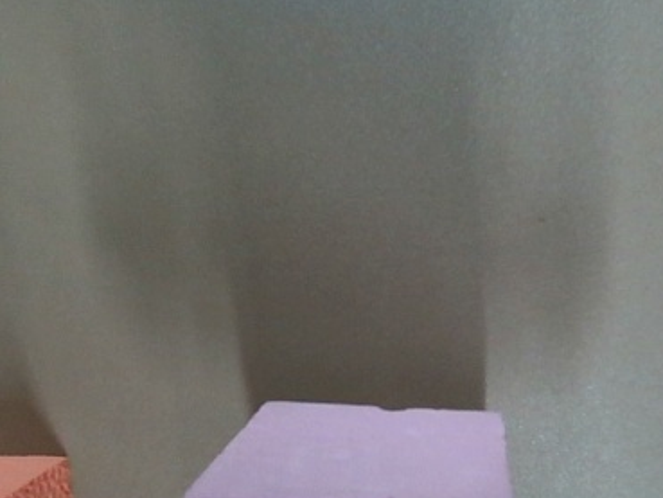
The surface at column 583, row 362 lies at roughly 7.5in from the camera.
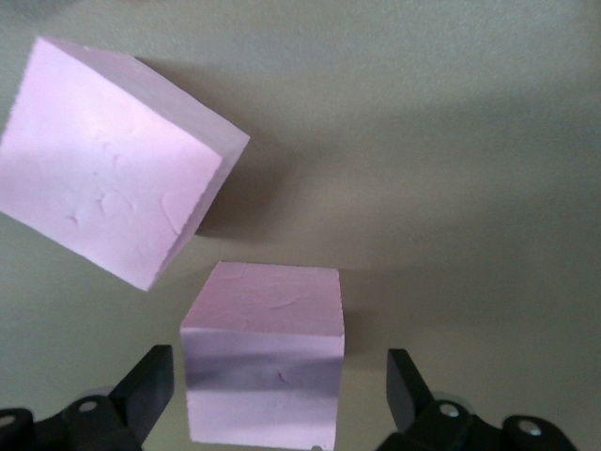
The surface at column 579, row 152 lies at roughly 6.6in from the camera.
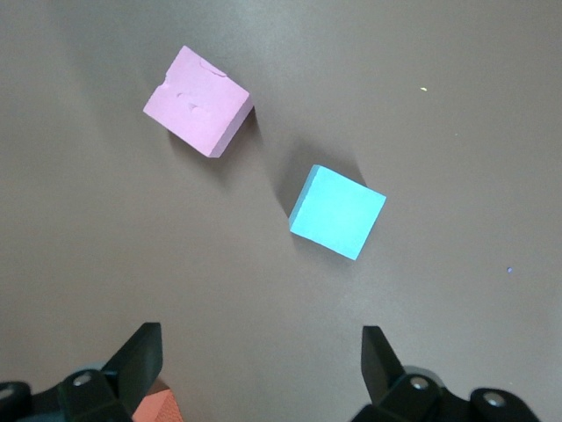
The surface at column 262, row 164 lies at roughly 13.0in from the camera.
